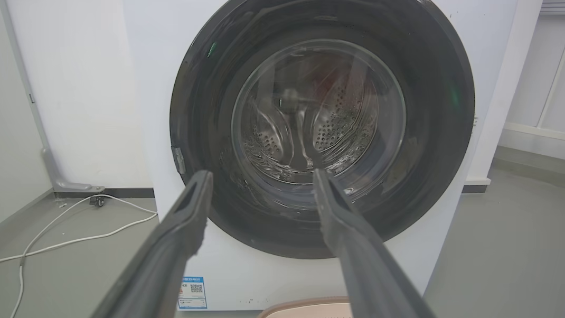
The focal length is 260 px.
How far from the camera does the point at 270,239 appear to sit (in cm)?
50.0

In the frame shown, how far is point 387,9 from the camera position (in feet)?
1.187

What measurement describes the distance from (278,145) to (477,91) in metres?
0.360

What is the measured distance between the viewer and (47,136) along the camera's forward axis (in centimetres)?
99.0

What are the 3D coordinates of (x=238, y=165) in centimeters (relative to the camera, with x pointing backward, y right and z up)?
(-49.2, -8.4, -1.2)

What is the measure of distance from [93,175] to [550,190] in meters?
2.152

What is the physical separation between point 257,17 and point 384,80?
0.232 meters

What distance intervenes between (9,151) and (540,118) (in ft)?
8.323

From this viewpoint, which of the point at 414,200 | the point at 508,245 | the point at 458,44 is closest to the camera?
the point at 458,44

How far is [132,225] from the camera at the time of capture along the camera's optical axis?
3.152 feet

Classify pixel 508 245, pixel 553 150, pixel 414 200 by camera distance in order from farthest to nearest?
pixel 553 150, pixel 508 245, pixel 414 200

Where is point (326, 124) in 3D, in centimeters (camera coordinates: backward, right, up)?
(-50.9, 8.5, 6.7)

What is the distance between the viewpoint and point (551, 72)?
1345 millimetres

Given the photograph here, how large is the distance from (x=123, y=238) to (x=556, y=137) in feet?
7.400

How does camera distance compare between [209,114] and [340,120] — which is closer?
[209,114]

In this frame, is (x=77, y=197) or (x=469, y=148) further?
(x=77, y=197)

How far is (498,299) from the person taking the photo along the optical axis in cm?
71.7

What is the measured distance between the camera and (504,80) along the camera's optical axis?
1082mm

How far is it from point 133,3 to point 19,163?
37.68 inches

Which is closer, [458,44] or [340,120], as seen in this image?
[458,44]

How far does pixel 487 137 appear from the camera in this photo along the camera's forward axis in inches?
46.03

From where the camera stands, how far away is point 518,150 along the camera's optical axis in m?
1.532

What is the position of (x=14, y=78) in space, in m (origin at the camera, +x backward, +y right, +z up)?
(-0.853, -0.975, 0.295)
